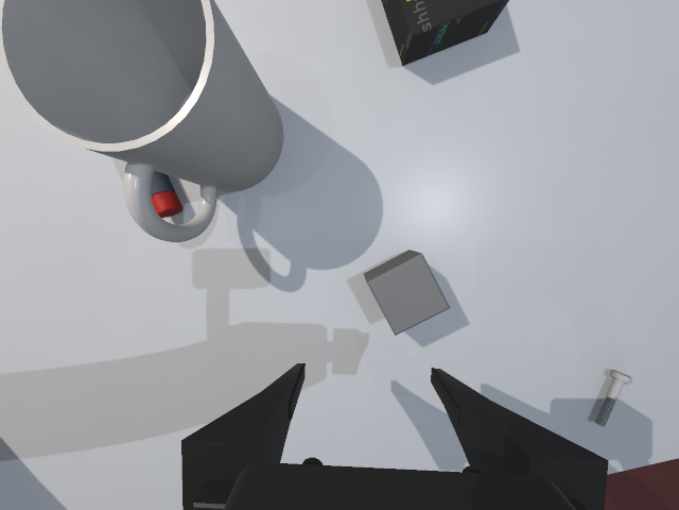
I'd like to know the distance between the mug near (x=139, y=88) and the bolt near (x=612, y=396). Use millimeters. Straight line: 387 mm.
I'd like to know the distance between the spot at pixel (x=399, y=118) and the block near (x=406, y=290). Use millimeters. Straight line: 126 mm.
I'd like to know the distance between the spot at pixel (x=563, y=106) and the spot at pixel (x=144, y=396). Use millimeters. Straight line: 393 mm.
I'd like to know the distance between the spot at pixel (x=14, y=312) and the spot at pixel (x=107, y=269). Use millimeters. Straight line: 90 mm.
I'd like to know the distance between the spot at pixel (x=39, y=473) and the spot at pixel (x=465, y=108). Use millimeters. Straight line: 459 mm.
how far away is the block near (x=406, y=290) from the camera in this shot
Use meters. 0.170 m from the camera.
